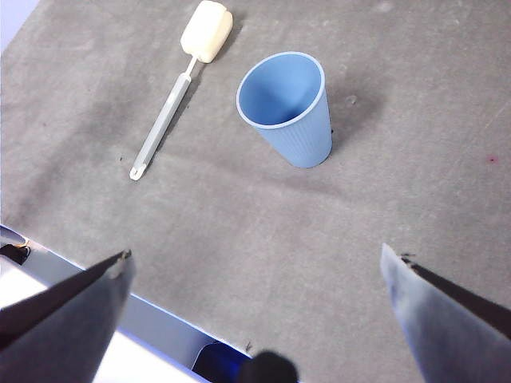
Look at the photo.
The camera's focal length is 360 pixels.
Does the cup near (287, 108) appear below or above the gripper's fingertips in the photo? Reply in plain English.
In the photo, the cup near (287, 108) is above the gripper's fingertips.
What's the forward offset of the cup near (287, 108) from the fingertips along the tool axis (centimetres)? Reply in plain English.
The remaining forward travel before the fingers are even with the cup near (287, 108) is 29.1 centimetres.
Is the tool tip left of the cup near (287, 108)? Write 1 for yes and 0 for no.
1
